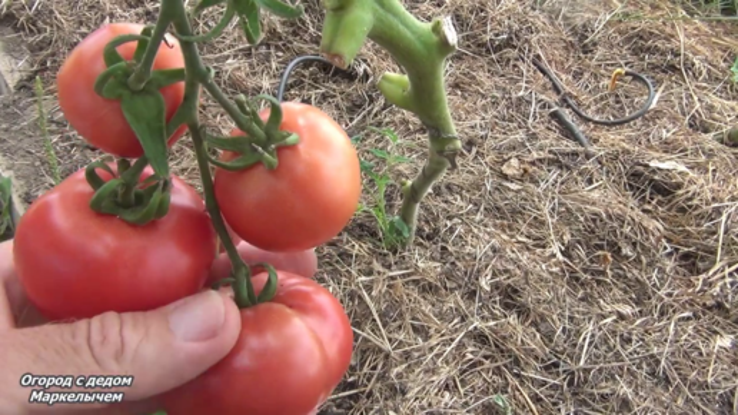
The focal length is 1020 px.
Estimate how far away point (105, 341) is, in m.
0.434
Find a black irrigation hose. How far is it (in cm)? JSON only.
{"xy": [597, 120], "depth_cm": 81.9}
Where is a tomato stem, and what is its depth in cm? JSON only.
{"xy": [150, 52], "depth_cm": 39.3}
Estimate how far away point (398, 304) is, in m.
0.661
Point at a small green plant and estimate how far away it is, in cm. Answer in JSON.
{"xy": [381, 183], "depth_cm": 65.5}
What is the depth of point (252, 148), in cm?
42.4
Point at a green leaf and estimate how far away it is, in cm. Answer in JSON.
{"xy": [149, 126], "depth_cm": 40.0}
